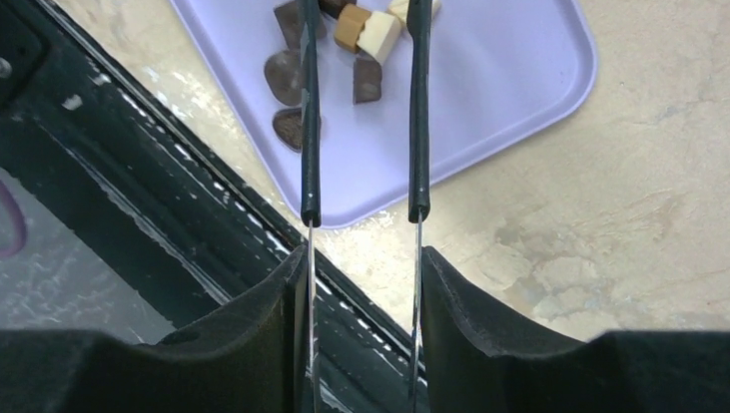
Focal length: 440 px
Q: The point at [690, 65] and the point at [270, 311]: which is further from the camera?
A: The point at [690, 65]
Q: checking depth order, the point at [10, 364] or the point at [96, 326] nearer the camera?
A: The point at [10, 364]
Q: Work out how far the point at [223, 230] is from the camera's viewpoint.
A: Roughly 32.1 centimeters
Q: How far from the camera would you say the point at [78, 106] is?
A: Roughly 31.1 centimeters
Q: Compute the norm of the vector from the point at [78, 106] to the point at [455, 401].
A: Roughly 34.0 centimeters
